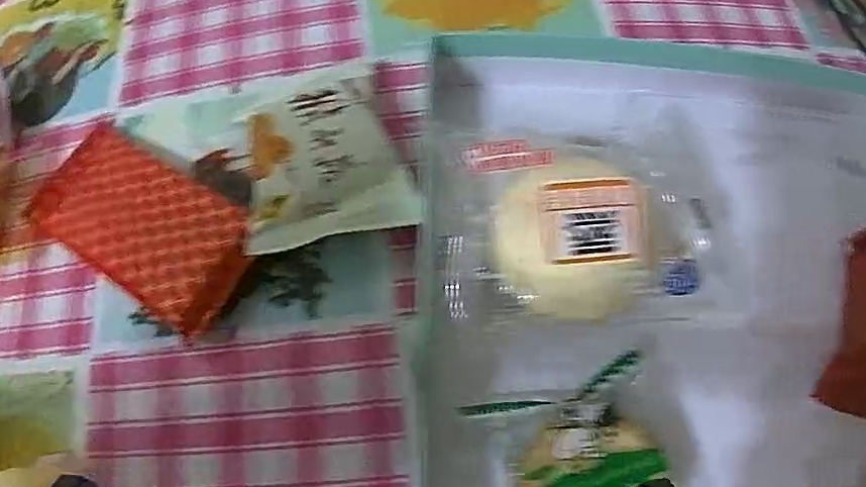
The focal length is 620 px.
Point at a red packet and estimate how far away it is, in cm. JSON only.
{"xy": [171, 239], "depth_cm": 23.5}
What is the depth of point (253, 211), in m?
0.23
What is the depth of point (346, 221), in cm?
22.0
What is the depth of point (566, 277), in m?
0.18
